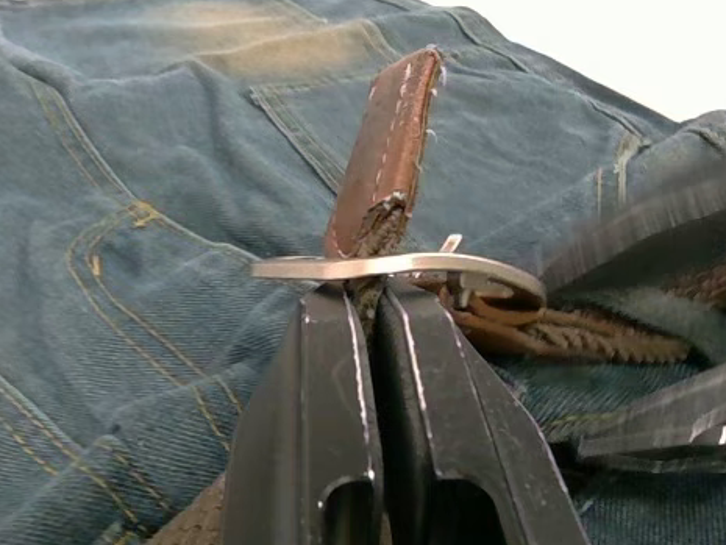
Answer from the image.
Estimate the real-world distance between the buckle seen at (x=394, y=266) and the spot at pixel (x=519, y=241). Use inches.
approximately 5 inches

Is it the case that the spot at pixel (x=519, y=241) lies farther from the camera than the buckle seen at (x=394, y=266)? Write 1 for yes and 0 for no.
1

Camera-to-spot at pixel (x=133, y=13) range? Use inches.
approximately 16 inches

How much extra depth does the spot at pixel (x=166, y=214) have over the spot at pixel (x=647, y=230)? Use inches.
approximately 3 inches

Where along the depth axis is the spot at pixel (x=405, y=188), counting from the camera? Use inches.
approximately 4 inches

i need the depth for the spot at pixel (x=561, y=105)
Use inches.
approximately 12 inches

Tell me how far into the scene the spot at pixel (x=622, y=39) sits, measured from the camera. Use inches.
approximately 16 inches

